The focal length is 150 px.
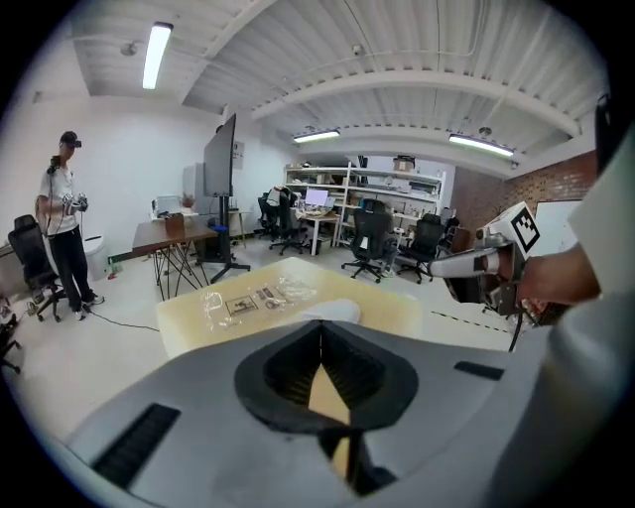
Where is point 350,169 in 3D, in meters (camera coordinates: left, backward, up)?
(-0.690, -2.995, 1.741)

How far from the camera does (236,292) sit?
16.39 inches

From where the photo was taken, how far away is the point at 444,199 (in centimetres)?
578.1

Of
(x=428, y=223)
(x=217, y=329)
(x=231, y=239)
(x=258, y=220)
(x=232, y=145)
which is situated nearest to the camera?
(x=217, y=329)

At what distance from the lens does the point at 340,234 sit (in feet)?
11.736

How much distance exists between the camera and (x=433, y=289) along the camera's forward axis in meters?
2.044

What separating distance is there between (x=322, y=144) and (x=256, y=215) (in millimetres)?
2693

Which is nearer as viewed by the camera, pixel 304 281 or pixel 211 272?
pixel 304 281

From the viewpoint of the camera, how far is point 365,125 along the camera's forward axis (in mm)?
2706

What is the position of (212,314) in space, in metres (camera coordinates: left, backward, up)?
(0.267, -0.314, -0.163)

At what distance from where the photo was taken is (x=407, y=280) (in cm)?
227.7

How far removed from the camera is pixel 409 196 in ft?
8.550

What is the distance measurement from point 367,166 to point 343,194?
139.84 inches

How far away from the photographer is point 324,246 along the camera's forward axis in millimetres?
3319

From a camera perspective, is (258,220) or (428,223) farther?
(258,220)

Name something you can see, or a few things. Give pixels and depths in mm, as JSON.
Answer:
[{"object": "bag", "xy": [252, 297], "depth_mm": 410}]

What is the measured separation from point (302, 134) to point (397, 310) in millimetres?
4712

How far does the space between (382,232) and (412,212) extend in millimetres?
1466
